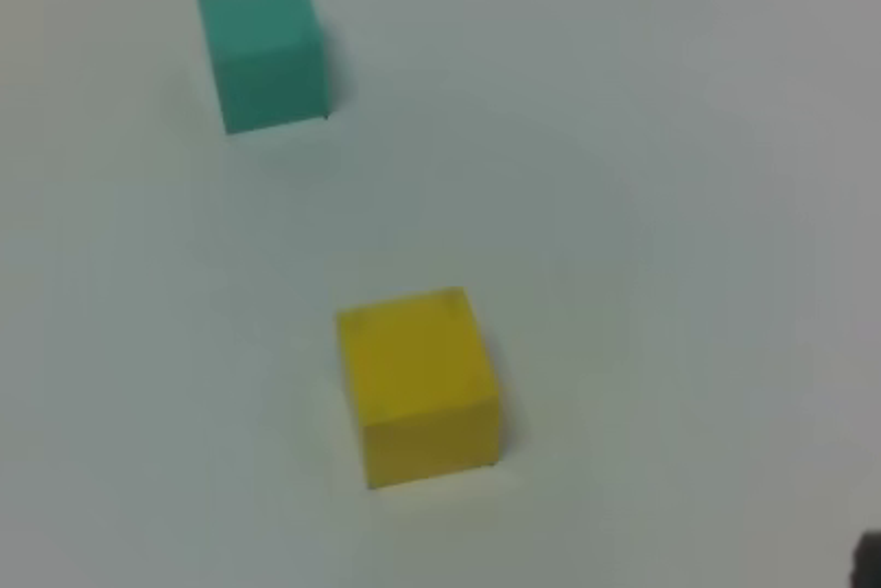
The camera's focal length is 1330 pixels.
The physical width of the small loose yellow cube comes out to 1.6 inches.
